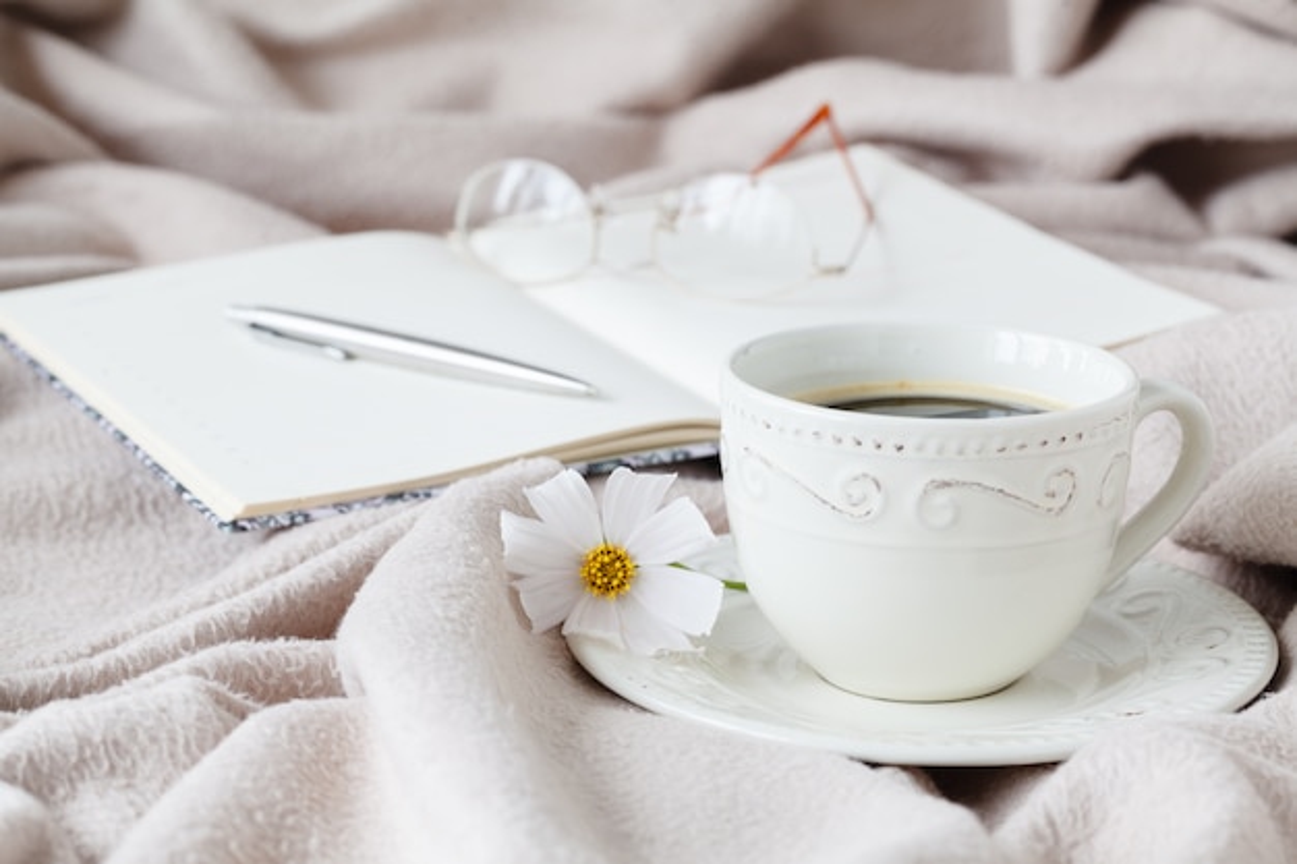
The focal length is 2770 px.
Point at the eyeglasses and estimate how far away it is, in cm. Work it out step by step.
Position in the image: (682, 239)
Endpoints: (458, 222), (869, 226)
Size in pixels = √((869 - 458)² + (226 - 222)²) = 411 px
Actual size ≈ 13.6 cm
Depth = focal length · actual size / size in pixels = 2770 · 13.6 / 411 = 91.7 cm
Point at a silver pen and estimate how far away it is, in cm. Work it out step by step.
Position in the image: (400, 351)
Endpoints: (226, 313), (595, 392)
Size in pixels = √((595 - 226)² + (392 - 313)²) = 377 px
Actual size ≈ 10.6 cm
Depth = focal length · actual size / size in pixels = 2770 · 10.6 / 377 = 77.9 cm
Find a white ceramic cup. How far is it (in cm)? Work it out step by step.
Position in the image: (937, 498)
Endpoints: (730, 514), (1202, 477)
Size in pixels = √((1202 - 730)² + (514 - 477)²) = 473 px
Actual size ≈ 10.0 cm
Depth = focal length · actual size / size in pixels = 2770 · 10.0 / 473 = 58.6 cm
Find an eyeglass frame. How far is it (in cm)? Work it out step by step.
Position in the image: (672, 193)
Endpoints: (452, 231), (862, 181)
Size in pixels = √((862 - 452)² + (231 - 181)²) = 413 px
Actual size ≈ 13.7 cm
Depth = focal length · actual size / size in pixels = 2770 · 13.7 / 413 = 91.9 cm
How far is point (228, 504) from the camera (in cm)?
69.3
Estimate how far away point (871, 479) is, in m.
0.577
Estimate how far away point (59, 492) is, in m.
0.736
